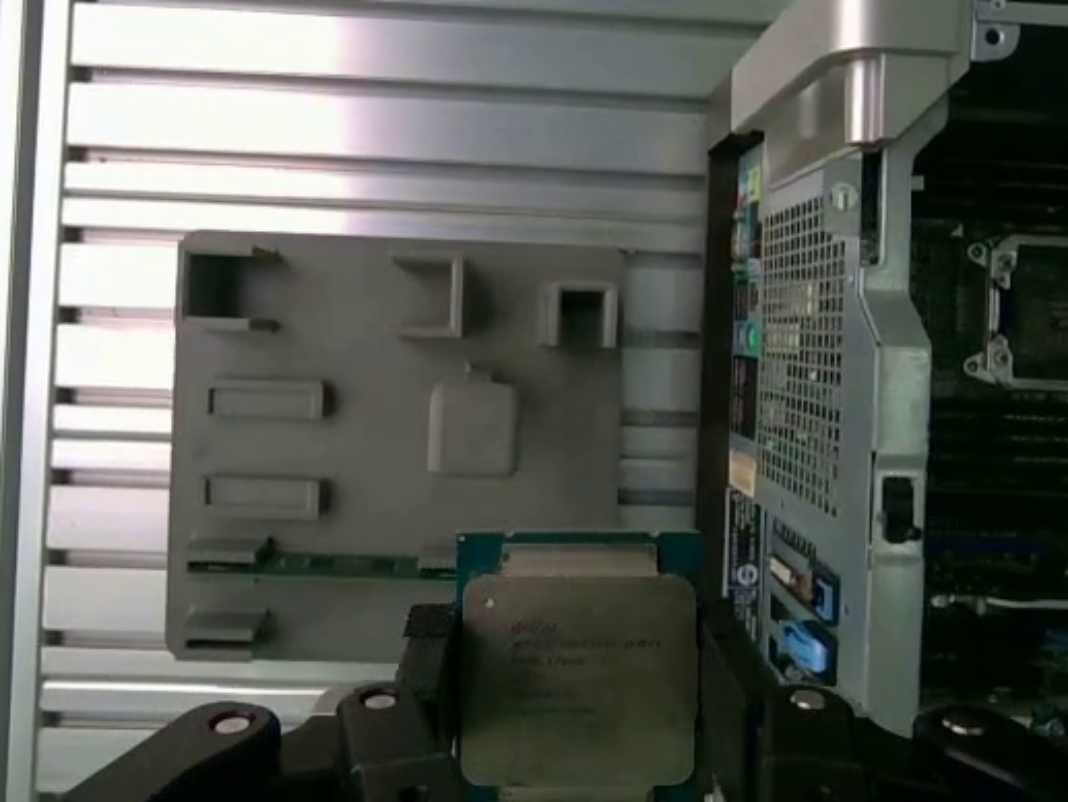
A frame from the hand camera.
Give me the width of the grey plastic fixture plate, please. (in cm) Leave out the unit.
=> 21.6
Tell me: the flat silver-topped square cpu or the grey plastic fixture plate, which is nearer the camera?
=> flat silver-topped square cpu
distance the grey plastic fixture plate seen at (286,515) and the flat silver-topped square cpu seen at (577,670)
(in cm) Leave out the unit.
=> 27.2
